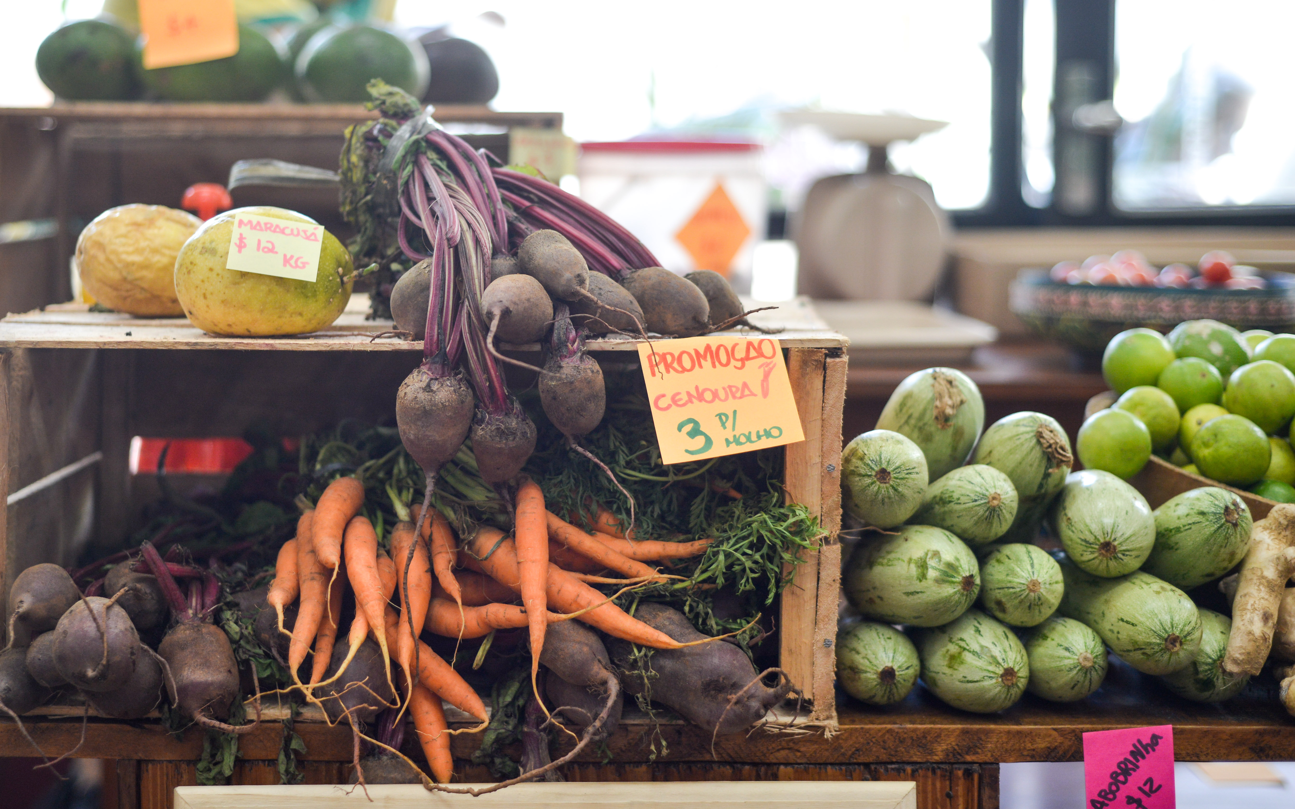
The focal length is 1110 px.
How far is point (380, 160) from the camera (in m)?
0.77
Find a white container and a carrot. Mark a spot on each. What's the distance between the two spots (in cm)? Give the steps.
White container: pixel (683, 200), depth ≈ 119.3 cm
Carrot: pixel (566, 593), depth ≈ 73.2 cm
Difference in the image plane ≈ 35.7 cm
Depth difference = 119.3 - 73.2 = 46.1 cm
Total distance = √(difference in the image plane² + depth difference²) = √(35.7² + 46.1²) = 58.3 cm
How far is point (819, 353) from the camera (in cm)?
69.8
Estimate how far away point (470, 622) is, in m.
0.74
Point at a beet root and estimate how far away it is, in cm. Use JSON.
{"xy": [698, 676], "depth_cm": 69.0}
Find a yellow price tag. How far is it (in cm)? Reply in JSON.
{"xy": [719, 396], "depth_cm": 69.2}
